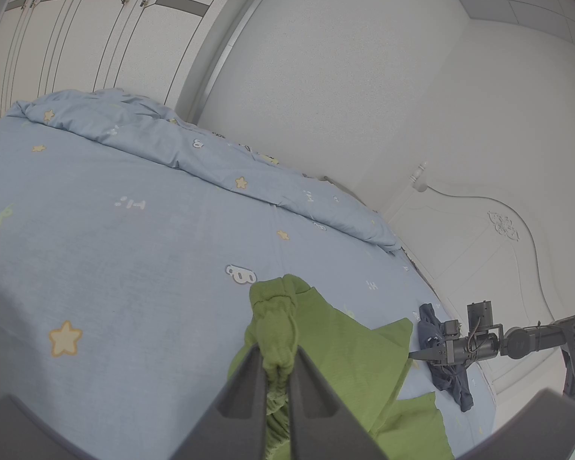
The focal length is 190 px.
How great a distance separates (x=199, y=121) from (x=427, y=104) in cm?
190.8

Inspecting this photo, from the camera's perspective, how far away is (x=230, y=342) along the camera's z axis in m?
0.198

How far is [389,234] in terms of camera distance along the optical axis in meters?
0.914

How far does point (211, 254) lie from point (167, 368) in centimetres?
18.1

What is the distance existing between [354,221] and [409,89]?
159.5cm

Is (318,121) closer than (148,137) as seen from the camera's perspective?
No

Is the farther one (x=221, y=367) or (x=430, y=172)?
(x=430, y=172)

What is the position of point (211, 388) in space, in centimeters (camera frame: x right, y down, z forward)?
(-7.2, 15.5, 14.6)

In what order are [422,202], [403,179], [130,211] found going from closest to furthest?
1. [130,211]
2. [422,202]
3. [403,179]

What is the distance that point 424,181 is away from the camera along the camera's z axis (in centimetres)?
123.1

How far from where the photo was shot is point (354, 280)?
499 mm

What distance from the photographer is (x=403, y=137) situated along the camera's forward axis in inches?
60.31

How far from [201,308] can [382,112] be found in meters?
1.951

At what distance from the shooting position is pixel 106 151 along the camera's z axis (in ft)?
1.063

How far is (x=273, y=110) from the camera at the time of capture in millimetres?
1318

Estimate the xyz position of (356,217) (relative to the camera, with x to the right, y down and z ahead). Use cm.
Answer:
(28.9, -5.2, 79.3)

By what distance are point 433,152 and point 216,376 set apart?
1.749m

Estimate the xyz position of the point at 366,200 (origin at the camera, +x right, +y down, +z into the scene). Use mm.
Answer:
(725, -274, 1732)

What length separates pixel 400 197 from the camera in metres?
1.384

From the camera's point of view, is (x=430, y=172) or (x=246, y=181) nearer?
(x=246, y=181)

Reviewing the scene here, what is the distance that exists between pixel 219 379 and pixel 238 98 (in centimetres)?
153.5

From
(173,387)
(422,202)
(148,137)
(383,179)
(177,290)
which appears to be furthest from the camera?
(383,179)

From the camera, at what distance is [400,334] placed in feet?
1.153
